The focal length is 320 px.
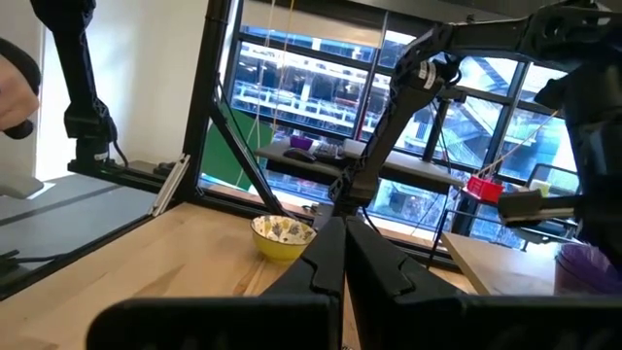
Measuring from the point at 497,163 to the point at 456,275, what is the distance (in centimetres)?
317.1

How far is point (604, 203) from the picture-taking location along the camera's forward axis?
24.3 cm

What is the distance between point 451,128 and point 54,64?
3.642m

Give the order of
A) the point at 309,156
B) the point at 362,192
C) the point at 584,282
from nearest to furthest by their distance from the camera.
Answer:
the point at 584,282, the point at 362,192, the point at 309,156

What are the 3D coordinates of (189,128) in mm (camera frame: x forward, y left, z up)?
(688, 279, 101)

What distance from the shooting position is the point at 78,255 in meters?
0.430

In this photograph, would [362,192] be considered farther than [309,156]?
No

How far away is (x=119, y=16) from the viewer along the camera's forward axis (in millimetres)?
2917

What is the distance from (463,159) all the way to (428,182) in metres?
2.585

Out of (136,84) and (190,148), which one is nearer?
(190,148)

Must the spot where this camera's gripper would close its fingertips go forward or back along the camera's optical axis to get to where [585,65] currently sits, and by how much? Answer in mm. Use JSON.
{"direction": "forward", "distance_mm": 167}

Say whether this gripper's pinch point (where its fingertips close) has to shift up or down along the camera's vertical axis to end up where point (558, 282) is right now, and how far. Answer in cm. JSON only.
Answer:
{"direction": "down", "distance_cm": 8.1}

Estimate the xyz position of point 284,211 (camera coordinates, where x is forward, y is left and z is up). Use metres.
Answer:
(0.736, 0.075, -0.086)

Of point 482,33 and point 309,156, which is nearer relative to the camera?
point 482,33

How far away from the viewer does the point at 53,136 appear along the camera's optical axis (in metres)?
2.458

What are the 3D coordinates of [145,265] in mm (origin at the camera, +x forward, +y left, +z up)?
(448, 245, -131)

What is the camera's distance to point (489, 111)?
3.390 m

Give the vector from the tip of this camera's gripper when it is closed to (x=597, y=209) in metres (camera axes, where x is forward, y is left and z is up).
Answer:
(0.136, -0.211, -0.009)

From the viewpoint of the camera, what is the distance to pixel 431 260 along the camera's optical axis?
2.203ft

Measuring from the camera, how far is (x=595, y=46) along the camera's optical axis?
0.267 m

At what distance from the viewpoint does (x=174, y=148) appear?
3.293 meters

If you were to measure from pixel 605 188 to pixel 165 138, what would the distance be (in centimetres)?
353.9

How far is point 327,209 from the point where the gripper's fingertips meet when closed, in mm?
665

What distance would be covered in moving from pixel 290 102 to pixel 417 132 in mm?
1398

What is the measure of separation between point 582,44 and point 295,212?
62.3 cm

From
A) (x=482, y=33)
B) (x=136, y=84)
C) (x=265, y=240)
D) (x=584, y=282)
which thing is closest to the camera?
(x=584, y=282)

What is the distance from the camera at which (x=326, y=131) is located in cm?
346.5
